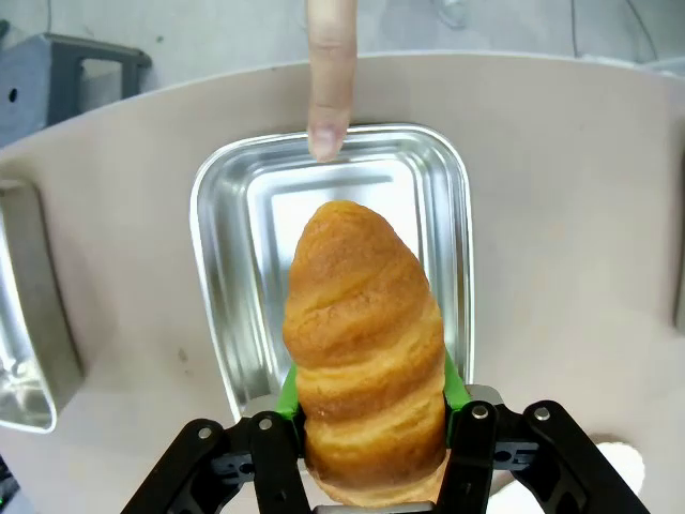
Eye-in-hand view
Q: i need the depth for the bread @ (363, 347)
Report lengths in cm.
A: 10.3cm
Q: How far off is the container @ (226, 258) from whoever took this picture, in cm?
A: 19.8cm
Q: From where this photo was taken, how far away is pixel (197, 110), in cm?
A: 20.6cm
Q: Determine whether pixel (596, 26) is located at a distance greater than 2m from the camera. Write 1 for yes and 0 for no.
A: 0
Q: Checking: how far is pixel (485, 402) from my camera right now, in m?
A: 0.102m
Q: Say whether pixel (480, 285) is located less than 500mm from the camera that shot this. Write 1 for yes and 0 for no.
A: 1
